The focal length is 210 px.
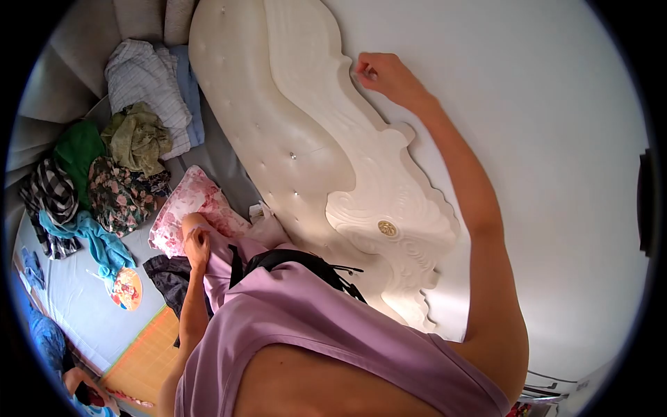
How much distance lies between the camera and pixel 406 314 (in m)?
0.84

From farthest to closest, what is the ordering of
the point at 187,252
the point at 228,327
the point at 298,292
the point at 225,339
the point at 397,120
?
1. the point at 187,252
2. the point at 397,120
3. the point at 298,292
4. the point at 228,327
5. the point at 225,339

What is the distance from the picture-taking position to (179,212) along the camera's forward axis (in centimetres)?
63.0

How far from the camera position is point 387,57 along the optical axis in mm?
255

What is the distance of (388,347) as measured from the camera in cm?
17.4

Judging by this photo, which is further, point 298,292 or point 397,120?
point 397,120

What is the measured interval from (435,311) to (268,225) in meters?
0.81

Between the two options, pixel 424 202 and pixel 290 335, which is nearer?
pixel 290 335

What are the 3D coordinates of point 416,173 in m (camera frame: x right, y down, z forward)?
(0.184, -0.062, 0.421)

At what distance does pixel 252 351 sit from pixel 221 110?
2.417 feet

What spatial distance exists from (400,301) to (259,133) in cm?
82.2

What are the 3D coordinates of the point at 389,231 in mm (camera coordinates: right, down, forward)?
(163, 75, 558)

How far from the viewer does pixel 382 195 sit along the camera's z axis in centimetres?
50.1

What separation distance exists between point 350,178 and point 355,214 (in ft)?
0.42

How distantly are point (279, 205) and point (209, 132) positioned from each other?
0.41 m

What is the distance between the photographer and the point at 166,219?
0.61 metres

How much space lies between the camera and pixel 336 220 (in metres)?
0.70

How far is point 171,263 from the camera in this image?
26.31 inches

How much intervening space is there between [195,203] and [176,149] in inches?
8.58

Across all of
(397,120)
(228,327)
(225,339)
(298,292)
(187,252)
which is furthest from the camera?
(187,252)

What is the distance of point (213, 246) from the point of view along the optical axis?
1.785 ft

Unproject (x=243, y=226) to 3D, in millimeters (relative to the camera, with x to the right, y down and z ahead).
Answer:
(-335, 90, 788)
